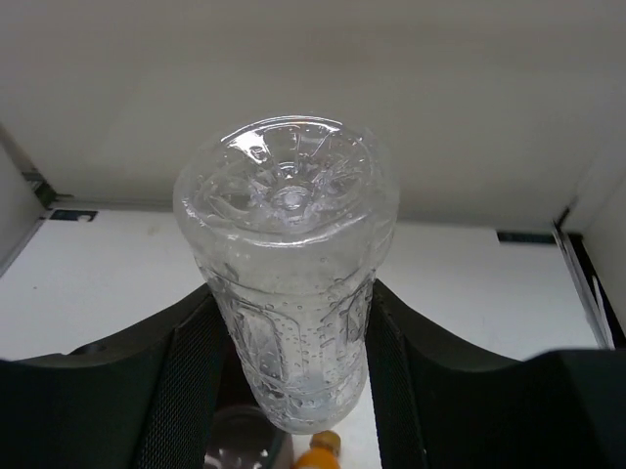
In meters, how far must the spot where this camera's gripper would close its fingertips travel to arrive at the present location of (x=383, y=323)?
0.055

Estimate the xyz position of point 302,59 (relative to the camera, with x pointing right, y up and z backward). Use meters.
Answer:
(-0.017, 0.285, -0.599)

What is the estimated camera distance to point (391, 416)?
0.092 metres

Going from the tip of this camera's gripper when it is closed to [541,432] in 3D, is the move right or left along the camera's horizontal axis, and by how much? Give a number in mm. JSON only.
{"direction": "right", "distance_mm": 29}

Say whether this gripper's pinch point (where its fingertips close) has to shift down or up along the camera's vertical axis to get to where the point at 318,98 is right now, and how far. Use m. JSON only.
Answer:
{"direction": "up", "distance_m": 0.257}

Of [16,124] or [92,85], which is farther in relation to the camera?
[16,124]

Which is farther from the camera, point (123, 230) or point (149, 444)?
point (123, 230)

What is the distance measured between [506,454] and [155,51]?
0.721m

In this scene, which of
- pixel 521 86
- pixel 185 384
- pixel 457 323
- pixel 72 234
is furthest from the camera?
pixel 72 234

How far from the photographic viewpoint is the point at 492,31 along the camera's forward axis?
21.10 inches

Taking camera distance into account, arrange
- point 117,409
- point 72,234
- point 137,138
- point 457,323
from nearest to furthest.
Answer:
point 117,409, point 457,323, point 137,138, point 72,234

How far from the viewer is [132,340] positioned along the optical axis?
0.270ft

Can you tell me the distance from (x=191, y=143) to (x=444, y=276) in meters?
0.552

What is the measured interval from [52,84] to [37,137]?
0.153 m

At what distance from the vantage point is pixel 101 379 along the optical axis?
5.9 cm

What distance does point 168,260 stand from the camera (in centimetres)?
77.5

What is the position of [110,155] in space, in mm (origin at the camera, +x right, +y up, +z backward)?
(-426, 178, -797)

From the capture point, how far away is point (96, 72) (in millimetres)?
660

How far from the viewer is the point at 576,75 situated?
0.565 metres

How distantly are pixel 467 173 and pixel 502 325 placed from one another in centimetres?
28.4

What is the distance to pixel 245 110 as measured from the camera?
0.681 metres

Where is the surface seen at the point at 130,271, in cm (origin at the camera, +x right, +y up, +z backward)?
(-36.4, -6.1, -76.0)

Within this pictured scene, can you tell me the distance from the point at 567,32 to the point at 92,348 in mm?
673

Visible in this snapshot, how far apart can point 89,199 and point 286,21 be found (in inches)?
25.30

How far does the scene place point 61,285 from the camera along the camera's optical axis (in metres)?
0.744

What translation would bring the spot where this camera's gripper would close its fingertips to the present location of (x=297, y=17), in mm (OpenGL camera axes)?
(-16, 342, -404)

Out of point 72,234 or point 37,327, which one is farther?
point 72,234
